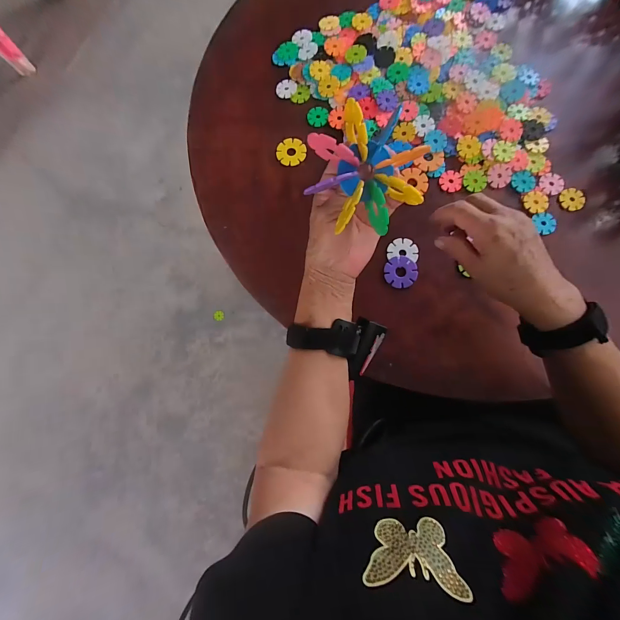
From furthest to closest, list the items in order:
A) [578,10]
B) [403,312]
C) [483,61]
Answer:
[578,10] > [483,61] > [403,312]

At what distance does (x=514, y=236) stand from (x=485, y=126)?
0.255 meters

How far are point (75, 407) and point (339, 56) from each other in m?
1.095

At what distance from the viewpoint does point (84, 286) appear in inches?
37.43

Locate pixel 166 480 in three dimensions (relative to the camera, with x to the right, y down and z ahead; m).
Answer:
(-0.421, 0.499, 0.859)

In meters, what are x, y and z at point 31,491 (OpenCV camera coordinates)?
(-0.799, 0.522, 0.841)

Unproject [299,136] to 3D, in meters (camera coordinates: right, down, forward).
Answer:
(-0.015, -0.258, 0.434)

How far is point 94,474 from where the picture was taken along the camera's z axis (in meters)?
0.877

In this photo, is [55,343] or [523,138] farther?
[55,343]

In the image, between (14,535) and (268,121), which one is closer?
(268,121)

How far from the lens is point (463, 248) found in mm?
287

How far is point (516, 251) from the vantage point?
0.251m

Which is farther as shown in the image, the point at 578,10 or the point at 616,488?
the point at 578,10

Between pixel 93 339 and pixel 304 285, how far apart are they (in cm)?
91.7

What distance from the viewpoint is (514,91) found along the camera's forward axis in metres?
0.414

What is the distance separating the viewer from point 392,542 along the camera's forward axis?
0.597 ft

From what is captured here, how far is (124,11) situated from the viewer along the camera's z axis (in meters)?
1.073

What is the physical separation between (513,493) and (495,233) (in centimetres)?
20.7

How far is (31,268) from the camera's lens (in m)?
0.889

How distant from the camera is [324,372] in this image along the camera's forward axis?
288mm

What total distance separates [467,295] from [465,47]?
37.6 cm

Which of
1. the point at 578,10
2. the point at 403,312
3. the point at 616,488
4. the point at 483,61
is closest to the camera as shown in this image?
the point at 616,488

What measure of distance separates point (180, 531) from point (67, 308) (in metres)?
0.754
